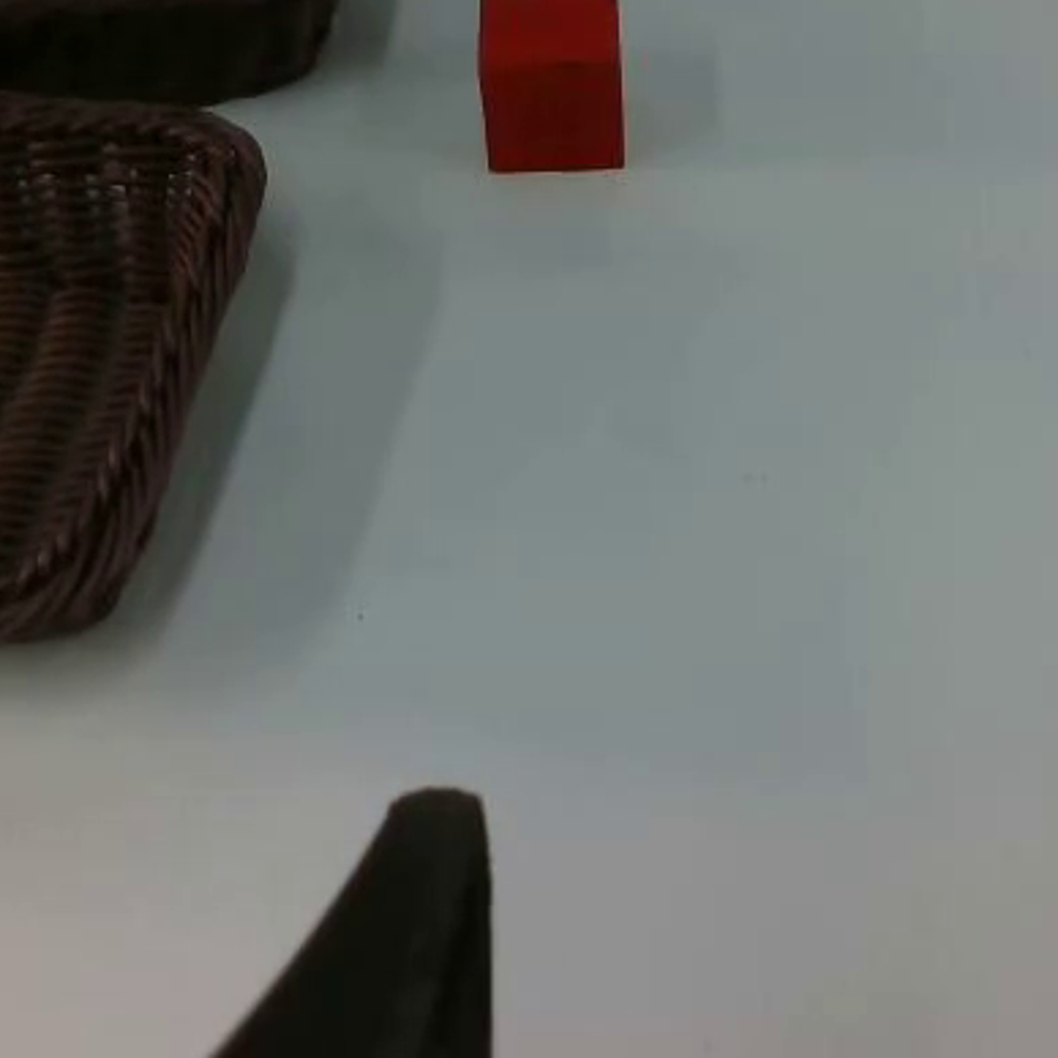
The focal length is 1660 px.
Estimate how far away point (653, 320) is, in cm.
54.3
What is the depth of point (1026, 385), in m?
0.516
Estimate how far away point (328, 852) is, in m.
0.428
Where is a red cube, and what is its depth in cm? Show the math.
Position in the image: (552, 72)
Endpoints: (478, 74), (622, 70)
Size in the image = √((622 − 478)² + (74 − 70)²) = 144 px
True size ≈ 4.8 cm
Depth = focal length × true size ÷ size in the image = 1660 × 4.8 ÷ 144 = 55.3 cm
